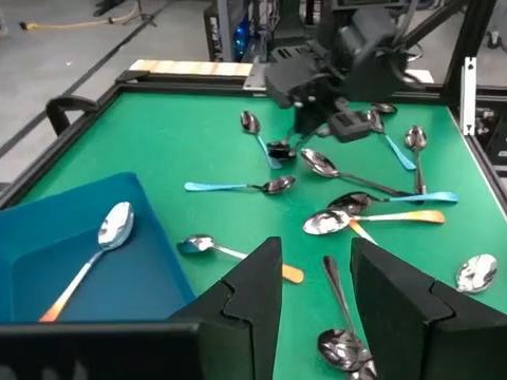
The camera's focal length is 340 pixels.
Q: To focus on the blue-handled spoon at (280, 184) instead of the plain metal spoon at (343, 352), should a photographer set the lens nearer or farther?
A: farther
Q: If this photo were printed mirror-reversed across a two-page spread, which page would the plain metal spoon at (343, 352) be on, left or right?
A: left
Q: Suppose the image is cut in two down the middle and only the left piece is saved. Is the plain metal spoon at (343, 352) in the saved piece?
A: no
